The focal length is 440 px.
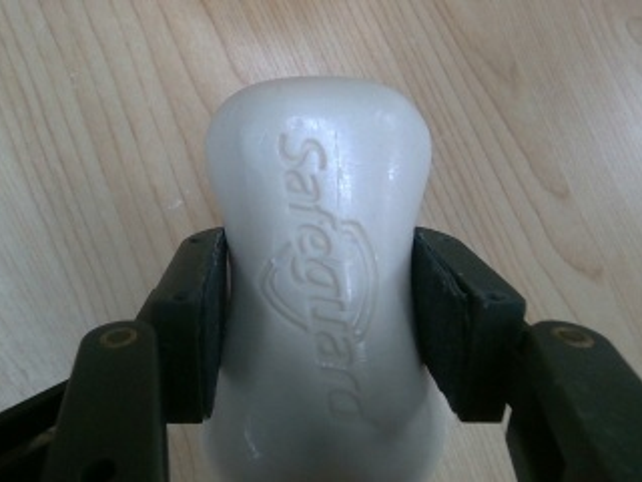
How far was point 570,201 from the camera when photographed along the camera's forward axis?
0.174 m

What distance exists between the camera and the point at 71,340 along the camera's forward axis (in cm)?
14.2

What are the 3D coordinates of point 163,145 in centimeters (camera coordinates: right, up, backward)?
(-5.5, 3.3, -14.8)

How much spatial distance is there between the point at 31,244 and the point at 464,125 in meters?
0.160

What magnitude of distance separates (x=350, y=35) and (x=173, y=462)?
163 millimetres

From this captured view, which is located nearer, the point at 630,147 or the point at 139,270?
the point at 139,270

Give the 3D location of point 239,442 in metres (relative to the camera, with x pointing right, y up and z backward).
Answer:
(-0.015, -0.037, -0.080)

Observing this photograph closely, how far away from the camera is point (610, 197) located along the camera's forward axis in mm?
177

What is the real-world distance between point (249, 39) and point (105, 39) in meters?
0.050

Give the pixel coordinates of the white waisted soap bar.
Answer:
(319, 282)

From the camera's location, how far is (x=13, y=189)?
13.9cm

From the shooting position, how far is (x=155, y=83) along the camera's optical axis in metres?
0.147

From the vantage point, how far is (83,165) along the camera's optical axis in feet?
0.469

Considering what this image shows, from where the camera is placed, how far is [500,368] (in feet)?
0.243

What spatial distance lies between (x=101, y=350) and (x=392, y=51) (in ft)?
0.474

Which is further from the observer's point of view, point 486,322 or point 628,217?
point 628,217

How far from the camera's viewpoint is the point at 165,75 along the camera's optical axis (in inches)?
5.82

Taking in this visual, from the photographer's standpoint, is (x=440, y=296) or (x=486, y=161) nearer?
(x=440, y=296)
